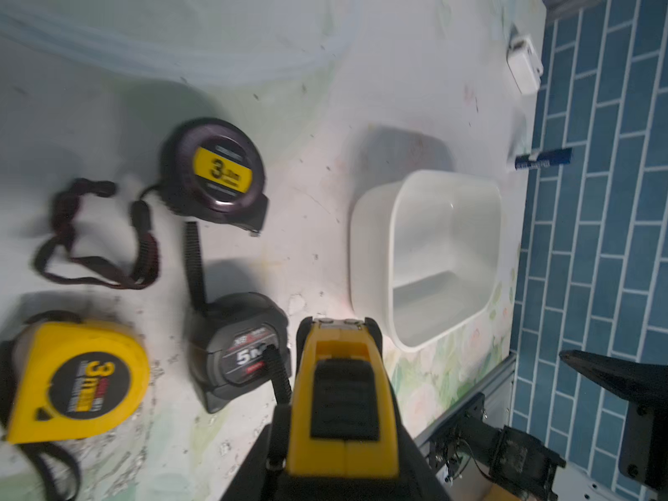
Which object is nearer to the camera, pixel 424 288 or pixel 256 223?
pixel 256 223

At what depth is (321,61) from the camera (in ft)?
0.82

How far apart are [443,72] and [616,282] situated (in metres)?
0.55

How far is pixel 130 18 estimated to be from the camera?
6.52 inches

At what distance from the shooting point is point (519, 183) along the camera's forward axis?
60.0 centimetres

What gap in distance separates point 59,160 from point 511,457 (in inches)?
24.47

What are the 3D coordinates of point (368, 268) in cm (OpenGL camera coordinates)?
(3.2, -1.7, -25.9)

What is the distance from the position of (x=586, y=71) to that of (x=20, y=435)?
899 millimetres

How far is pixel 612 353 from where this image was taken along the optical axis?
0.58 m

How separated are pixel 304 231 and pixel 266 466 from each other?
199 mm

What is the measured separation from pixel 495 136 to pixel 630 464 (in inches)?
17.71

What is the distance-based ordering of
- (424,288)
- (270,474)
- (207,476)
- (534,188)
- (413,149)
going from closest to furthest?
(270,474)
(207,476)
(413,149)
(424,288)
(534,188)

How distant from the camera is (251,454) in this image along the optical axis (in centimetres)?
7.0

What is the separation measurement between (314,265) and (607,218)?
0.65 m

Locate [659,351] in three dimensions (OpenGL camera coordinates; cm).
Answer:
(62.3, -18.1, -52.8)

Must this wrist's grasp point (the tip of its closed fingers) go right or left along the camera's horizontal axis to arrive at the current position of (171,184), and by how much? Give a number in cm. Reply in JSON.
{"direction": "left", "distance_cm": 8.9}

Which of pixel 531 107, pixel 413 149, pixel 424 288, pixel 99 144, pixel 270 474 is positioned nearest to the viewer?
pixel 270 474

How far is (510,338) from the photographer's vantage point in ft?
2.35

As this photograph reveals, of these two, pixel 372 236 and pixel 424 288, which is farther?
pixel 424 288

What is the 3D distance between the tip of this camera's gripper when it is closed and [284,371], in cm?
11.8

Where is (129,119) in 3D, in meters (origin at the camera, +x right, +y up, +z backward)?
(-0.120, 0.071, -0.168)

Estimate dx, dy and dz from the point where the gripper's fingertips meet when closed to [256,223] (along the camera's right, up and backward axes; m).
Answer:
(-0.052, 0.072, -0.097)

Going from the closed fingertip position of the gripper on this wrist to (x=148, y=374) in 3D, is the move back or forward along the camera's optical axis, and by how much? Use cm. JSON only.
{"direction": "forward", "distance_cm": 6.8}

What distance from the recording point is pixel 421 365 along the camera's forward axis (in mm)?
411

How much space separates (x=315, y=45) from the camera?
0.25 meters

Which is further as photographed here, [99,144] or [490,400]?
[490,400]

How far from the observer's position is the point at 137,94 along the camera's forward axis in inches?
6.69
